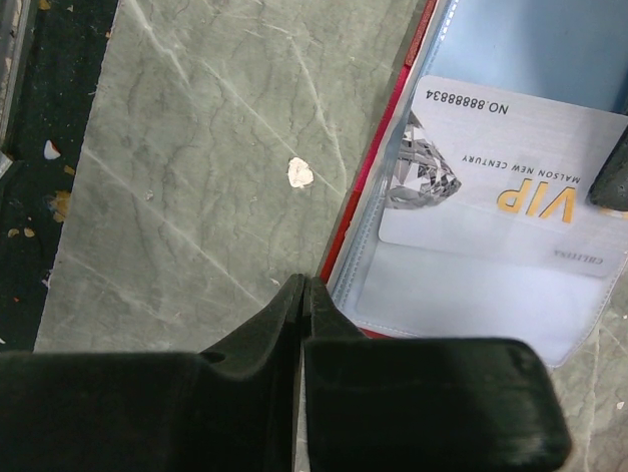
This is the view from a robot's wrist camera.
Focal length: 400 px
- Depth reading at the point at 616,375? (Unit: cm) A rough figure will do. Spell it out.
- seventeen centimetres
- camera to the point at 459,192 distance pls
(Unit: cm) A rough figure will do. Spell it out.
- thirteen centimetres
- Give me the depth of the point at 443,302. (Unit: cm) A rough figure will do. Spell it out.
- fourteen centimetres
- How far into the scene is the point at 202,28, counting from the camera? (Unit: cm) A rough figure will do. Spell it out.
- twelve centimetres
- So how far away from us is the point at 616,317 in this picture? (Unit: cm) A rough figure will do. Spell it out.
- sixteen centimetres
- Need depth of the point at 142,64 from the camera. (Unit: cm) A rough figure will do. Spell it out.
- thirteen centimetres
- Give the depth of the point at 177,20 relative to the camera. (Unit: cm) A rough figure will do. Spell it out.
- twelve centimetres
